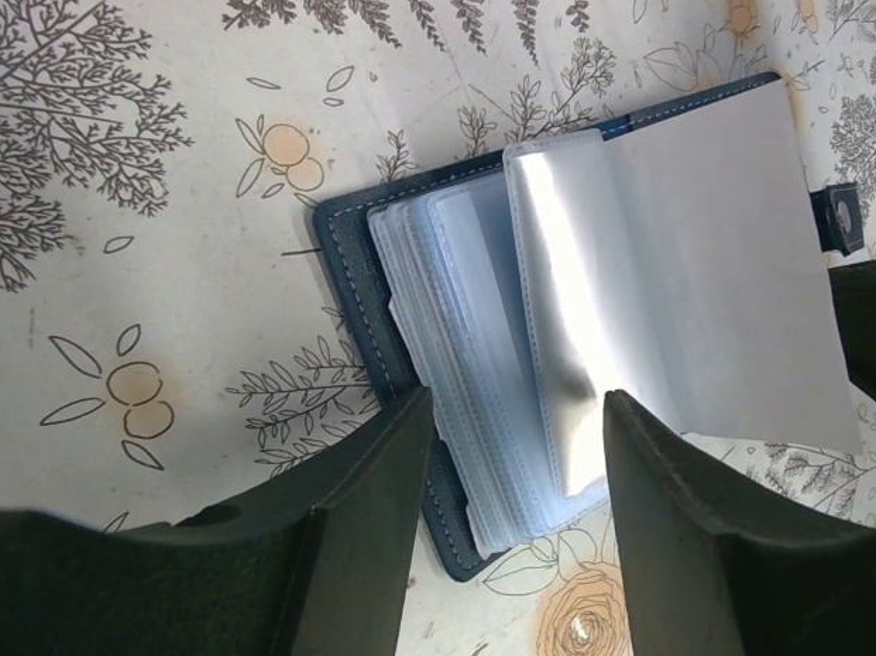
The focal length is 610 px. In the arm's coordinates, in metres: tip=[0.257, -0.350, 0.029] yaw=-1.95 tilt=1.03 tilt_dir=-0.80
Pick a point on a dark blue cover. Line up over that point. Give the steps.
Dark blue cover: pixel (339, 215)
Spot straight below the gripper: (515, 399)
Gap right in the image ≈ -0.040 m
Gap up in the image ≈ 0.043 m
Image right, in the arm's axes = (cos(yaw), sin(yaw)) = (cos(-1.95), sin(-1.95)) = (-0.370, -0.929)
Image up, in the arm's axes = (-sin(yaw), cos(yaw)) = (0.929, -0.370)
Move = gap right * image right + gap up * image up = -0.040 * (-0.370, -0.929) + 0.043 * (0.929, -0.370) = (0.055, 0.021) m
Target = tip + move = (0.257, -0.350) + (0.055, 0.021) = (0.312, -0.329) m
Length of the move = sqrt(0.055^2 + 0.021^2) = 0.059 m
Lined up already (within 0.02 m)? 0.059 >= 0.02, so no
